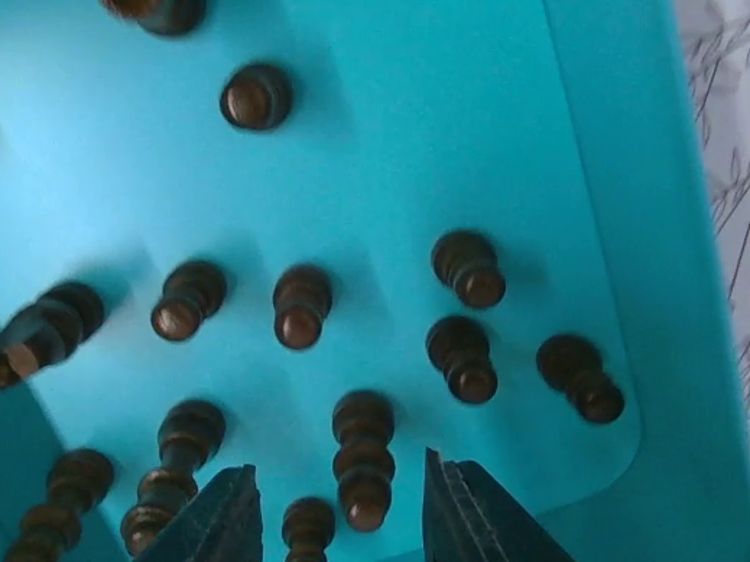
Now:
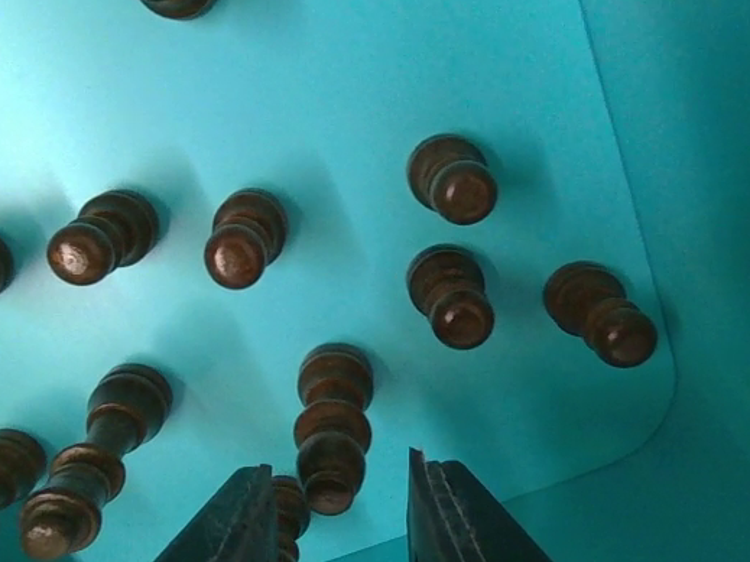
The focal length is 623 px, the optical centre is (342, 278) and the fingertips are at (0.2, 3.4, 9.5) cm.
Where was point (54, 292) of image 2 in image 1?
[135, 338]
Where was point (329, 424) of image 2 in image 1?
[363, 459]
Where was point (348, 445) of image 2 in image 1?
[379, 478]
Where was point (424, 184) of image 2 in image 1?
[447, 271]
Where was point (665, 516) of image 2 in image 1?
[626, 546]
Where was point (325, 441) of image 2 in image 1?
[361, 474]
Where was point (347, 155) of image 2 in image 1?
[385, 243]
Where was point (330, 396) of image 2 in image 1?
[362, 435]
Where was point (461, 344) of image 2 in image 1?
[471, 400]
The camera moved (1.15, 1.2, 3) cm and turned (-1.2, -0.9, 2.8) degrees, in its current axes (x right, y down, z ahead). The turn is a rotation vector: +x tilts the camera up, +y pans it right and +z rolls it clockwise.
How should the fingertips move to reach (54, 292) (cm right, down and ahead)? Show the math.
In image 1: (135, 338)
Lens distortion: small
With the camera's turn undone = (135, 338) rotated by (1.2, 0.9, -2.8) degrees = (149, 334)
Disparity in x = 149 - 54 = 95 px
Pixels from centre = 149 - 342 = -193 px
Depth = (focal length * move right - pixels from centre * move ahead) / disparity = (623 * 1.15 - (-193) * 3) / 95 = (716.45 - (-579)) / 95 = 1295.45 / 95 = 13.6 cm
Right of the camera = (x - centre x) * depth / focal length = (54 - 342) * 13.6 / 623 = -6.3 cm
Down from the camera = (y - centre y) * depth / focal length = (292 - 278) * 13.6 / 623 = 0.3 cm
Offset = (right, down, depth) - fingertips = (-6.3, 0.3, 13.6) - (0.2, 3.4, 9.5) = (-6.5, -3.1, 4.1) cm
Between the fingers? no
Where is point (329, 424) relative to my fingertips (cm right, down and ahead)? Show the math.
In image 1: (363, 459)
Lens distortion: small
With the camera's turn undone = (363, 459) rotated by (1.2, 0.9, -2.8) degrees = (381, 444)
Disparity in x = 381 - 329 = 52 px
Pixels from centre = 381 - 342 = 39 px
Depth = (focal length * move right - pixels from centre * move ahead) / disparity = (623 * 1.15 - 39 * 3) / 52 = (716.45 - 117) / 52 = 599.45 / 52 = 11.5 cm
Right of the camera = (x - centre x) * depth / focal length = (329 - 342) * 11.5 / 623 = -0.2 cm
Down from the camera = (y - centre y) * depth / focal length = (424 - 278) * 11.5 / 623 = 2.7 cm
Offset = (right, down, depth) - fingertips = (-0.2, 2.7, 11.5) - (0.2, 3.4, 9.5) = (-0.4, -0.7, 2.0) cm
Between the fingers? no
